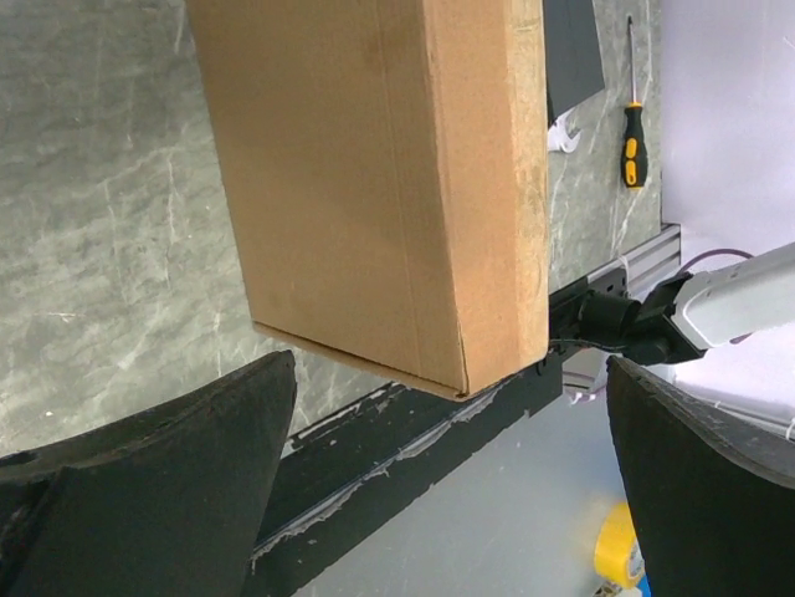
Straight-line range from the fingertips to the box at <374, 96>: 120 mm.
